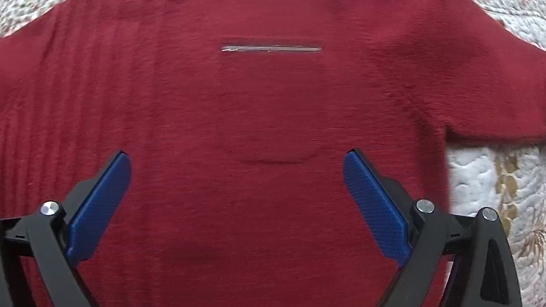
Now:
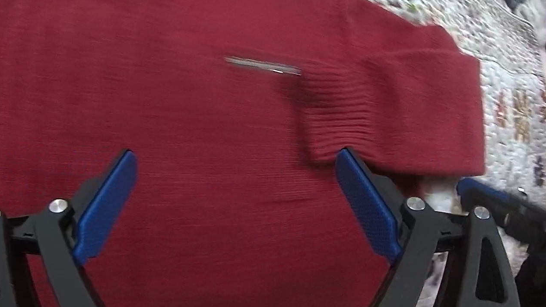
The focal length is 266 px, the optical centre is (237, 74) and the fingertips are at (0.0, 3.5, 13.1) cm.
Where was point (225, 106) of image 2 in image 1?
[226, 84]
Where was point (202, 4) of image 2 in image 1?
[204, 10]
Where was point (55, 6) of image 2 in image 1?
[100, 29]
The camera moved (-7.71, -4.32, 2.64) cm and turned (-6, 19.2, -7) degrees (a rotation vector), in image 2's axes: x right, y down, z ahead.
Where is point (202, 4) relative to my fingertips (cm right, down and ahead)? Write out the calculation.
Match in image 1: (204, 10)
Lens distortion: small
With the camera's turn undone = (204, 10) rotated by (6, -19.2, 7) degrees = (114, -39)
Shift in x = 114 − 202 = -88 px
Pixels from centre = 114 − 237 = -123 px
Depth = (focal length × move right − pixels from centre × move ahead) ÷ shift = (266 × (-7.71) − (-123) × 2.64) ÷ (-88) = (-2050.86 − (-324.72)) ÷ (-88) = -1726.14 ÷ (-88) = 19.6 cm
Right of the camera ≈ -2.6 cm
Down from the camera ≈ -5.4 cm
From the fingertips = (right, down, depth) − fingertips = (-2.6, -5.4, 19.6) − (0.0, 3.5, 13.1) = (-2.6, -8.9, 6.5) cm
Between the fingers? no
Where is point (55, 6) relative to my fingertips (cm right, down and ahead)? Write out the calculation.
Match in image 1: (100, 29)
Lens distortion: too large to triangulate
Depth ≈ 16.2 cm
Right of the camera ≈ -13.8 cm
Down from the camera ≈ -5.2 cm
From the fingertips = (right, down, depth) − fingertips = (-13.8, -5.2, 16.2) − (0.0, 3.5, 13.1) = (-13.8, -8.7, 3.1) cm
Between the fingers? no
